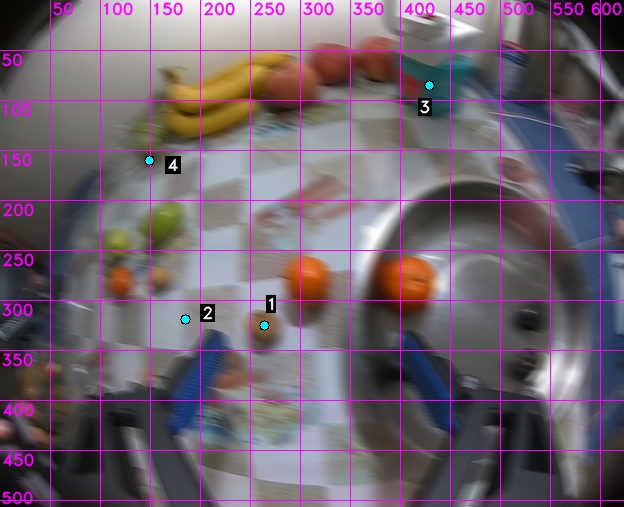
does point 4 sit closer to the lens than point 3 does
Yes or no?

no

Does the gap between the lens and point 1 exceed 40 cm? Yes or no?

no

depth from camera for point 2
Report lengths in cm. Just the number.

20.9

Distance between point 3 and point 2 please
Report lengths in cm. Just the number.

36.5

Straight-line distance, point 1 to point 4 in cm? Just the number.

38.6

